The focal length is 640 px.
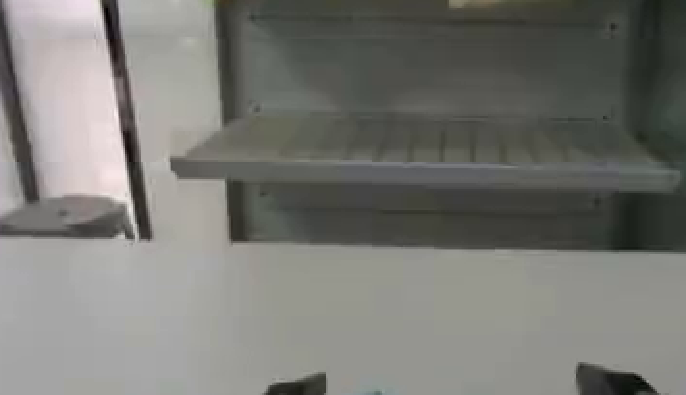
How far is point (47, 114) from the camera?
74.55 inches

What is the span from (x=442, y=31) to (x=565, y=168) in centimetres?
47.8

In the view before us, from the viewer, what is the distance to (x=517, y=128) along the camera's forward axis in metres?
1.341

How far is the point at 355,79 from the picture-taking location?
1.468 metres

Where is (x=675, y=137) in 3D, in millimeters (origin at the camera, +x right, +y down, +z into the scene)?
(679, -125, 1231)

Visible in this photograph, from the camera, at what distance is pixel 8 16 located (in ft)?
6.023

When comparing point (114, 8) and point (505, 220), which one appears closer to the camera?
point (114, 8)

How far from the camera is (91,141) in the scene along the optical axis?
6.193 feet

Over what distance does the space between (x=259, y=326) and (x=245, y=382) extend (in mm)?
71

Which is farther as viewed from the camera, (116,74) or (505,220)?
(505,220)

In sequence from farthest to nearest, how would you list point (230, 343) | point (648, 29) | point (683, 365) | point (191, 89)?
point (191, 89) > point (648, 29) > point (230, 343) > point (683, 365)

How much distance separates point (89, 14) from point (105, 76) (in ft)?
0.503

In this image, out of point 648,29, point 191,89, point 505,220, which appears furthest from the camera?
point 191,89

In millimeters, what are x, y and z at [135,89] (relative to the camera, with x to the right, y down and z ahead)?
(-528, -276, 1790)

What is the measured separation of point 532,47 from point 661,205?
45.6 cm

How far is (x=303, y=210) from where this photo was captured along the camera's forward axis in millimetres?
1549

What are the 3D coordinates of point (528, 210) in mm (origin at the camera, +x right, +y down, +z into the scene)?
(431, 30, 1435)

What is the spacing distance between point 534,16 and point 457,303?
1.033 metres

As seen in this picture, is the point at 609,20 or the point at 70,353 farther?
the point at 609,20

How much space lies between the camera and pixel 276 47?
1481 millimetres

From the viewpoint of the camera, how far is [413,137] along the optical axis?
1.295m

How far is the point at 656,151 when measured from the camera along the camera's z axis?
1.165 metres

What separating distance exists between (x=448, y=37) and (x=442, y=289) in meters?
0.995
